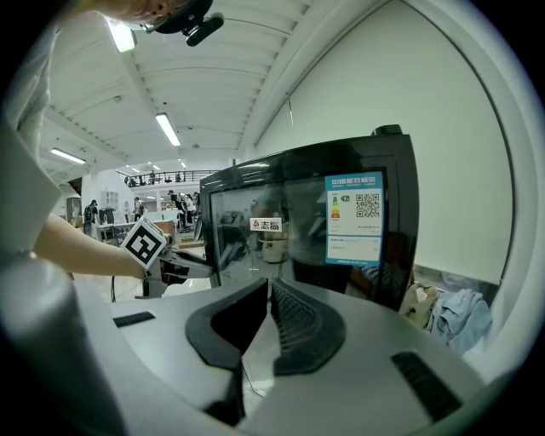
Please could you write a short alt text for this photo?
A wrist-level fisheye view of a gripper in front of a glossy black appliance in a large bright indoor space.
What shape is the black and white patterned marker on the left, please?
The marker is square and tilted so that it looks like a diamond.
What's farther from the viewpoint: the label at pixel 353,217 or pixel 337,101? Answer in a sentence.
For the label at pixel 353,217 versus pixel 337,101, the deeper object is pixel 337,101.
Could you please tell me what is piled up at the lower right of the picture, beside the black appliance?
Crumpled cloth or clothing
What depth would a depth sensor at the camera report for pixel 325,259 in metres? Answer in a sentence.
The z-distance from the camera to pixel 325,259 is 0.16 m.
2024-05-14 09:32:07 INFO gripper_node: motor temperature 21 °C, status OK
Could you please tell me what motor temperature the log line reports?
21 °C
